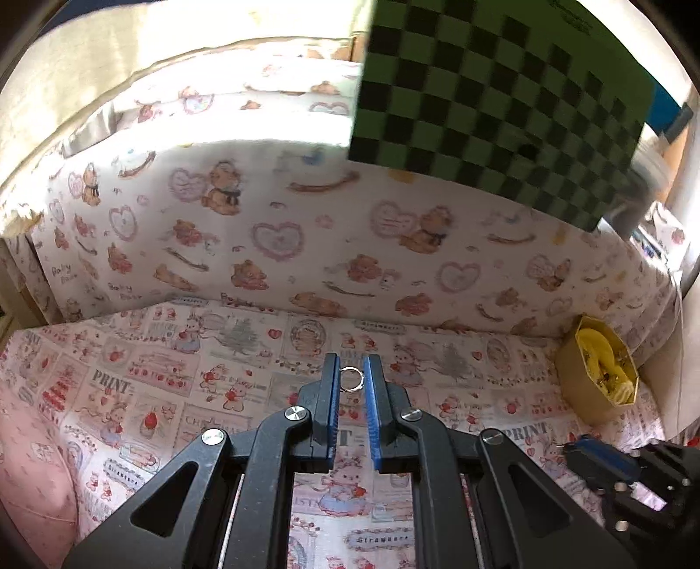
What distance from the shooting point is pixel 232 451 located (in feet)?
0.210

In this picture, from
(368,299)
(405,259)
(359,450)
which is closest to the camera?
(359,450)

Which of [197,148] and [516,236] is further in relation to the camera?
[516,236]

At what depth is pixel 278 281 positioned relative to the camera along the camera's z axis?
0.635ft

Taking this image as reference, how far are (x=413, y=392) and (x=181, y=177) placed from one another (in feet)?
0.708

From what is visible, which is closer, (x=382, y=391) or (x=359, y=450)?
(x=382, y=391)

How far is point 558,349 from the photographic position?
22.7cm

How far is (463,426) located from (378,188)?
173 millimetres

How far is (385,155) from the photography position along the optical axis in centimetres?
10.8

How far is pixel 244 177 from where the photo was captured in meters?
0.138

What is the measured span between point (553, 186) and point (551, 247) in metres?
0.071

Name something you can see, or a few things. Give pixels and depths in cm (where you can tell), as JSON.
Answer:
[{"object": "small silver ring", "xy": [351, 379]}, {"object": "printed cloth", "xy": [175, 377], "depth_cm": 16.3}, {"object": "teddy-bear patterned wall", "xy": [306, 237], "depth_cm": 16.6}, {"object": "pink cushion", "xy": [31, 473]}]

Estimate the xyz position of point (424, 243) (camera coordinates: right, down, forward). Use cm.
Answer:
(4.9, -3.1, 16.7)

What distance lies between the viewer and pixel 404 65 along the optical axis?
7.6 centimetres

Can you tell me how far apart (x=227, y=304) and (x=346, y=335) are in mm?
105

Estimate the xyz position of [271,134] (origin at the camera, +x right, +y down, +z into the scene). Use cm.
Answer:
(-4.3, -8.8, 12.7)

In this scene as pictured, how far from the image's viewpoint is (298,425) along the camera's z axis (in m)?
0.073

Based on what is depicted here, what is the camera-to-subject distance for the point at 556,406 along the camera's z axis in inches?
7.12
